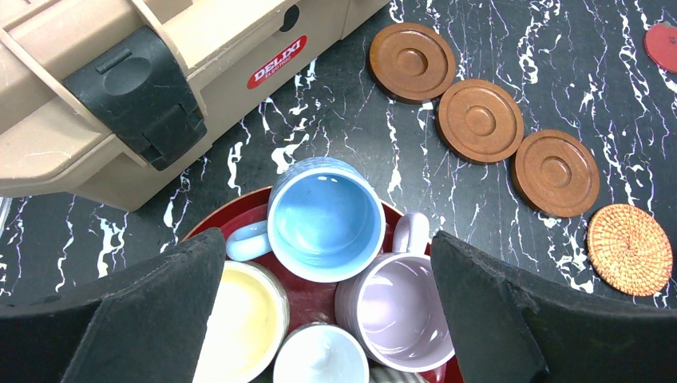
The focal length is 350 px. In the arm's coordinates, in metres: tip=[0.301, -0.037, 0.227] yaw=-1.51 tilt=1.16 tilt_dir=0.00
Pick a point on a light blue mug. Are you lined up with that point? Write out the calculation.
Light blue mug: pixel (322, 229)
Going straight down, the gripper lands at: (305, 262)
Gap right in the image ≈ 0.018 m
Gap up in the image ≈ 0.035 m
Image right, in the arm's axes = (cos(yaw), sin(yaw)) = (cos(-1.51), sin(-1.51)) = (0.061, -0.998)
Image up, in the arm's axes = (-sin(yaw), cos(yaw)) = (0.998, 0.061)
Move = gap right × image right + gap up × image up = 0.018 × (0.061, -0.998) + 0.035 × (0.998, 0.061) = (0.036, -0.016) m
New position = tip + move = (0.301, -0.037) + (0.036, -0.016) = (0.337, -0.053) m
Distance to move = √(0.036² + (-0.016)²) = 0.039 m
Lined up (within 0.02 m)? 0.039 ≥ 0.02, so no
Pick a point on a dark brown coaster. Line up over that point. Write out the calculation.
Dark brown coaster: pixel (412, 61)
Going straight down, the gripper lands at: (305, 262)
Gap right in the image ≈ 0.130 m
Gap up in the image ≈ 0.251 m
Image right, in the arm's axes = (cos(yaw), sin(yaw)) = (cos(-1.51), sin(-1.51)) = (0.061, -0.998)
Image up, in the arm's axes = (-sin(yaw), cos(yaw)) = (0.998, 0.061)
Move = gap right × image right + gap up × image up = 0.130 × (0.061, -0.998) + 0.251 × (0.998, 0.061) = (0.258, -0.114) m
New position = tip + move = (0.301, -0.037) + (0.258, -0.114) = (0.559, -0.151) m
Distance to move = √(0.258² + (-0.114)²) = 0.282 m
Lined up already (within 0.02 m)? 0.282 ≥ 0.02, so no
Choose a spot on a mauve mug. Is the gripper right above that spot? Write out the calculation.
Mauve mug: pixel (386, 305)
Going straight down, the gripper lands at: (305, 262)
Gap right in the image ≈ 0.083 m
Gap up in the image ≈ -0.035 m
Image right, in the arm's axes = (cos(yaw), sin(yaw)) = (cos(-1.51), sin(-1.51)) = (0.061, -0.998)
Image up, in the arm's axes = (-sin(yaw), cos(yaw)) = (0.998, 0.061)
Move = gap right × image right + gap up × image up = 0.083 × (0.061, -0.998) + (-0.035) × (0.998, 0.061) = (-0.030, -0.085) m
New position = tip + move = (0.301, -0.037) + (-0.030, -0.085) = (0.271, -0.122) m
Distance to move = √((-0.030)² + (-0.085)²) = 0.090 m
Lined up (within 0.02 m)? 0.090 ≥ 0.02, so no
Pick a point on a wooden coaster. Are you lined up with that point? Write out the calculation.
Wooden coaster: pixel (481, 123)
Going straight down, the gripper lands at: (305, 262)
Gap right in the image ≈ 0.212 m
Gap up in the image ≈ 0.172 m
Image right, in the arm's axes = (cos(yaw), sin(yaw)) = (cos(-1.51), sin(-1.51)) = (0.061, -0.998)
Image up, in the arm's axes = (-sin(yaw), cos(yaw)) = (0.998, 0.061)
Move = gap right × image right + gap up × image up = 0.212 × (0.061, -0.998) + 0.172 × (0.998, 0.061) = (0.185, -0.201) m
New position = tip + move = (0.301, -0.037) + (0.185, -0.201) = (0.486, -0.238) m
Distance to move = √(0.185² + (-0.201)²) = 0.273 m
Lined up (within 0.02 m)? 0.273 ≥ 0.02, so no
